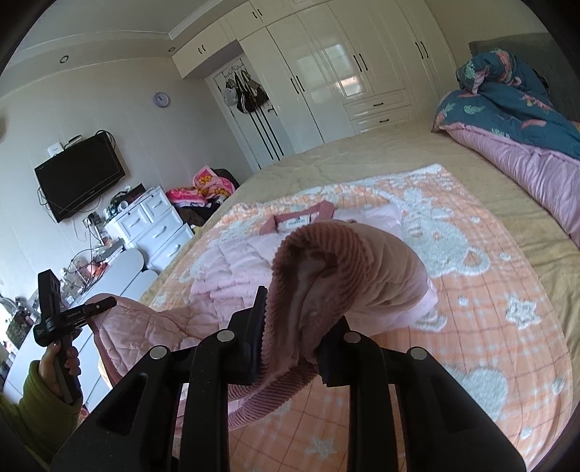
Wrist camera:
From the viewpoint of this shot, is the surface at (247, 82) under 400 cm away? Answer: yes
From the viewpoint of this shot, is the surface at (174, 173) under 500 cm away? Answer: yes
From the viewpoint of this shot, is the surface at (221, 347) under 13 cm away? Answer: yes
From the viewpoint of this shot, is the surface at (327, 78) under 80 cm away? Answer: no
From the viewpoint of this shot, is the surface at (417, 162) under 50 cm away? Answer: no
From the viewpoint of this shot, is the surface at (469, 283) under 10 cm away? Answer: no
